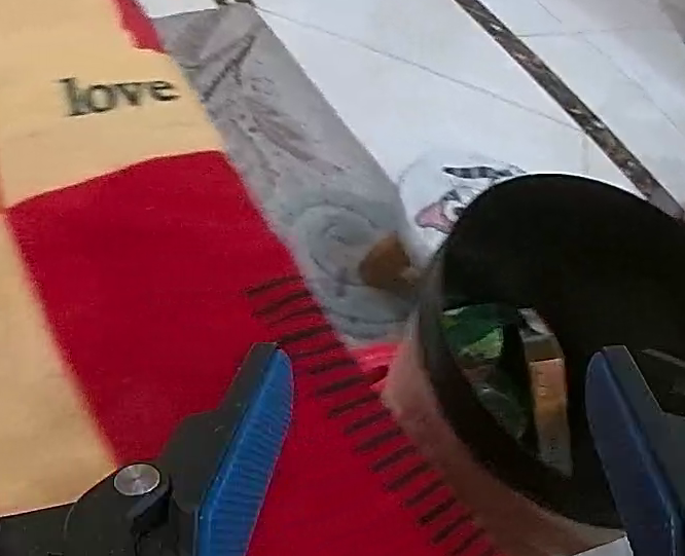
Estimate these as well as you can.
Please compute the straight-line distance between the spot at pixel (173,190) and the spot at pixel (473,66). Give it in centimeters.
~116.8 cm.
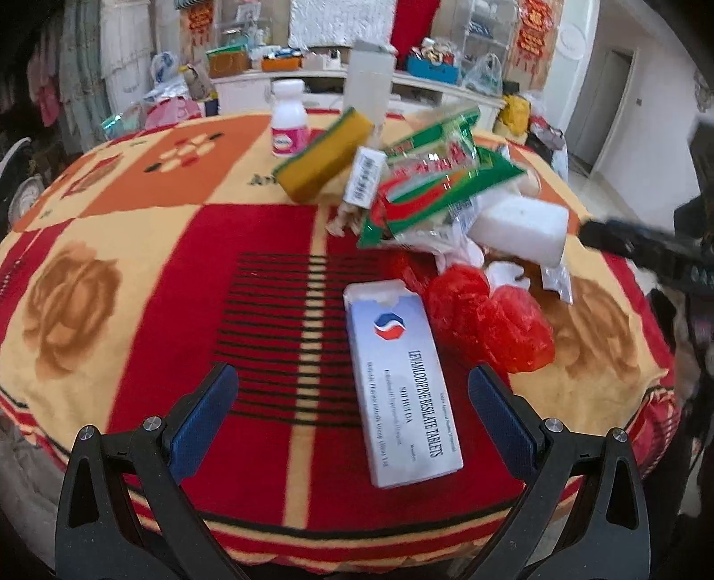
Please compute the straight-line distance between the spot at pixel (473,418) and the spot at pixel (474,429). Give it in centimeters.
~0.7 cm.
